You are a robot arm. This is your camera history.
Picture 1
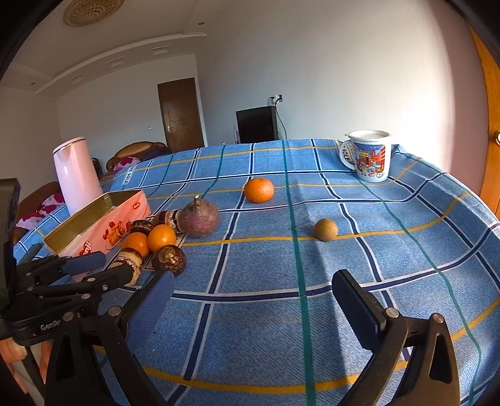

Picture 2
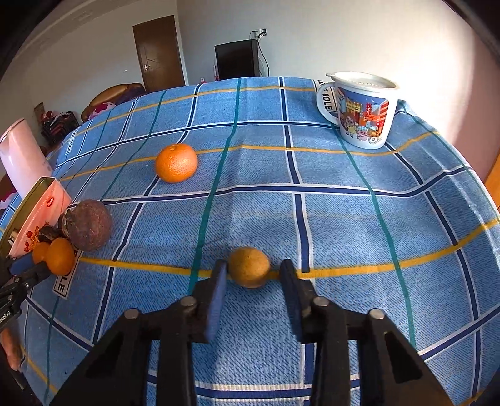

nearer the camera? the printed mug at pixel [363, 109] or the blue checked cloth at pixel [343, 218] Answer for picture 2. blue checked cloth
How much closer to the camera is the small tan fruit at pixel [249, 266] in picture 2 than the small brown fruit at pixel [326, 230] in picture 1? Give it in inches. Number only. 3.5
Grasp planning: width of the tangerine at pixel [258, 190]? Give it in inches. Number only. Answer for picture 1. 1.9
